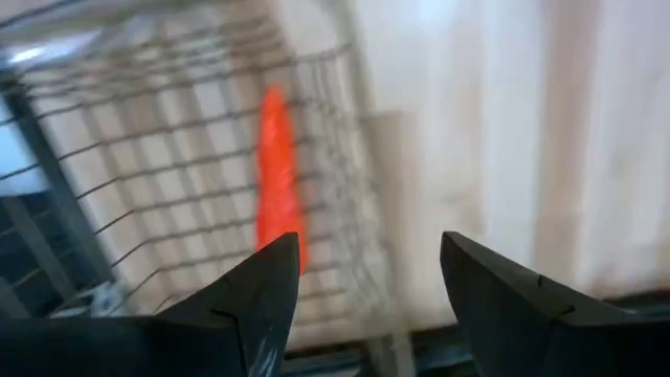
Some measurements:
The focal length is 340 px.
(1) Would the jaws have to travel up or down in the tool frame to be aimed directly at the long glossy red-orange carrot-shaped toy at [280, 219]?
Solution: Down.
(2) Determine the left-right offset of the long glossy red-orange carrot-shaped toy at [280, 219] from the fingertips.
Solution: 5.5 centimetres to the left.
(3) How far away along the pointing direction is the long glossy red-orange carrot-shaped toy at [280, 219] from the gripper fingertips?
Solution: 13.1 centimetres.
